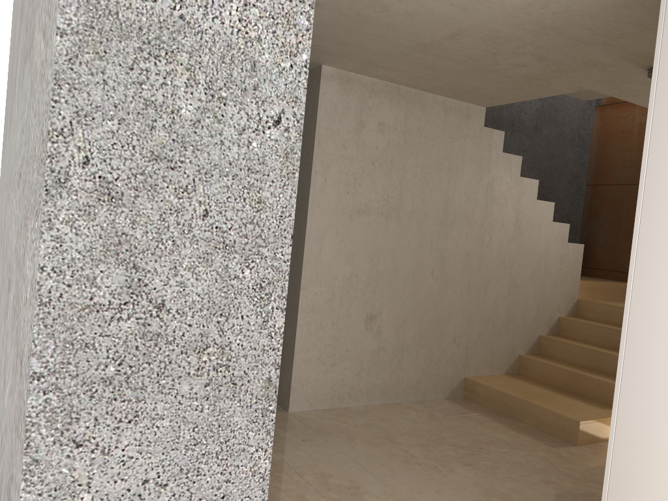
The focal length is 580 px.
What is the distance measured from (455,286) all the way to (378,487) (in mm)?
2190

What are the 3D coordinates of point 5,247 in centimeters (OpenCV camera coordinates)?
(-74, -1, 130)

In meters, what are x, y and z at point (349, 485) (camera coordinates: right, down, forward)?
(0.09, 1.26, 3.10)

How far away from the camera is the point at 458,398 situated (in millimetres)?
4998

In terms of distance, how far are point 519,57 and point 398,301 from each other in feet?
6.63

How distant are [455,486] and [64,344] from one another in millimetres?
3171

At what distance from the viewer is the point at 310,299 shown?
4201mm

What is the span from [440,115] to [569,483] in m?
2.81

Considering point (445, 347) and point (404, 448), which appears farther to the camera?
point (445, 347)

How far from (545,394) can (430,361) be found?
951 mm

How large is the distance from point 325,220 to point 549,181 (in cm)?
348

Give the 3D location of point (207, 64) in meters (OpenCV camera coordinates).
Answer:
(-0.10, -0.15, 0.46)

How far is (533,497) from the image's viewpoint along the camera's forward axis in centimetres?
317

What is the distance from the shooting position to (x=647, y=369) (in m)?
2.05

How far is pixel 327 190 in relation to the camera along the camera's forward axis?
13.8ft

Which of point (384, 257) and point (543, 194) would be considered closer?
point (384, 257)

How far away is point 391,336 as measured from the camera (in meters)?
4.60

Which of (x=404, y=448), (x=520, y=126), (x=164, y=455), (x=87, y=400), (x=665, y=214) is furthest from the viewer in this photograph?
(x=520, y=126)

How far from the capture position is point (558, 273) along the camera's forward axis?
555 cm

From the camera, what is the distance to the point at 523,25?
2.99 metres

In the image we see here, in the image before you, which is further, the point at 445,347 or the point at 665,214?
the point at 445,347

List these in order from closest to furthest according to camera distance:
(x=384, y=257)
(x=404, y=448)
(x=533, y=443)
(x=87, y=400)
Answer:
(x=87, y=400)
(x=404, y=448)
(x=533, y=443)
(x=384, y=257)

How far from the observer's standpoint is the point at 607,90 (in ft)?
13.2
